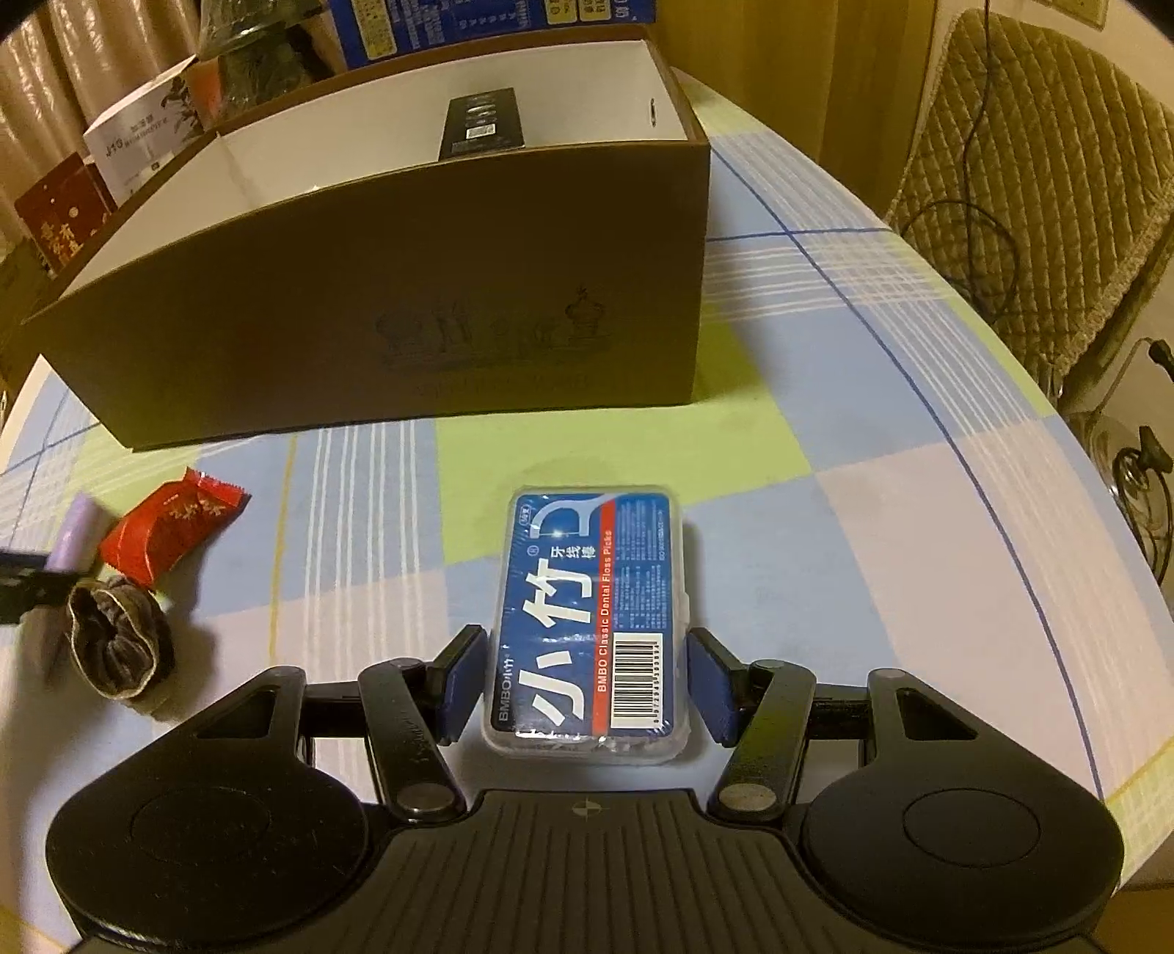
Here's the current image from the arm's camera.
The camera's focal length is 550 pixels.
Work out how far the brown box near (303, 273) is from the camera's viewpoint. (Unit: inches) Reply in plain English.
Looking through the camera, the brown box near (303, 273) is about 6.4 inches away.
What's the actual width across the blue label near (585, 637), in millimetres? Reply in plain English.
Edge to edge, the blue label near (585, 637) spans 42 millimetres.
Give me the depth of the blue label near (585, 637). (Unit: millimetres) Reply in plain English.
Relative to the camera, the blue label near (585, 637) sits at a depth of 129 millimetres.
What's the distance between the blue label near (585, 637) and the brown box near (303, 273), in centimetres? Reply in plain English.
A straight line from the blue label near (585, 637) to the brown box near (303, 273) would be 15.6 centimetres long.
